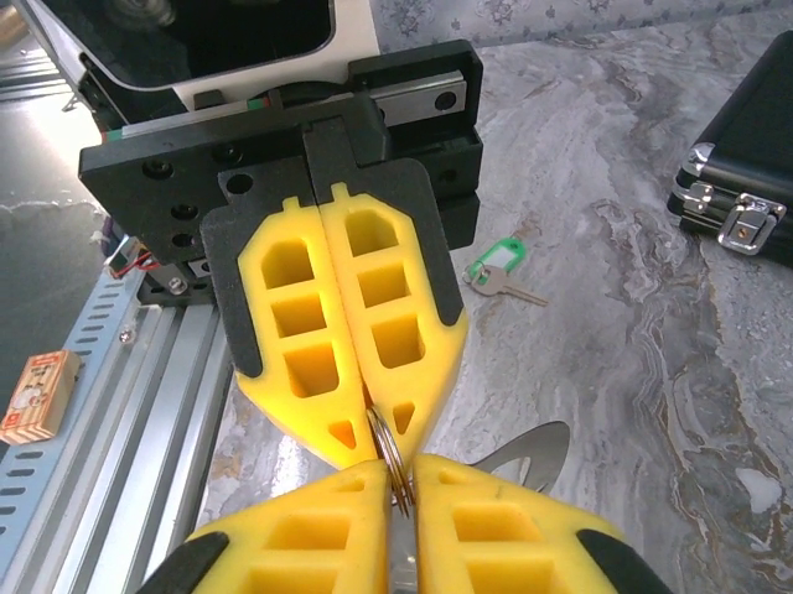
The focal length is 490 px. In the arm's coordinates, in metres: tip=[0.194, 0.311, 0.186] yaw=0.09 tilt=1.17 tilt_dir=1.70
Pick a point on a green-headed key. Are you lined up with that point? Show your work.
Green-headed key: at (496, 260)
Where the gripper would land if lowered vertically: below the image
Error right in the image ≈ 0.056 m
Error up in the image ≈ 0.220 m
Image right, in the arm's axes = (cos(yaw), sin(yaw)) = (cos(0.09), sin(0.09)) = (0.996, 0.090)
Image up, in the arm's axes = (-sin(yaw), cos(yaw)) = (-0.090, 0.996)
Move = error right × image right + error up × image up = 0.056 × (0.996, 0.090) + 0.220 × (-0.090, 0.996) = (0.036, 0.224) m
Goal = tip + move = (0.194, 0.311) + (0.036, 0.224) = (0.230, 0.535) m
Distance to move = √(0.036² + 0.224²) = 0.227 m
Lined up (within 0.02 m)? 0.227 ≥ 0.02, so no
